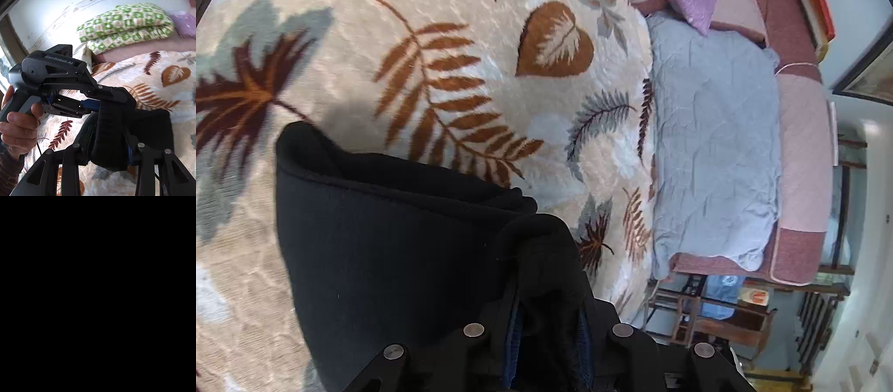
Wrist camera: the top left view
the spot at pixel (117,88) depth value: 5.3 in
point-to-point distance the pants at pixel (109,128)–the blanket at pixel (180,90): 10.3 in
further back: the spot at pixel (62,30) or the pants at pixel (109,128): the spot at pixel (62,30)
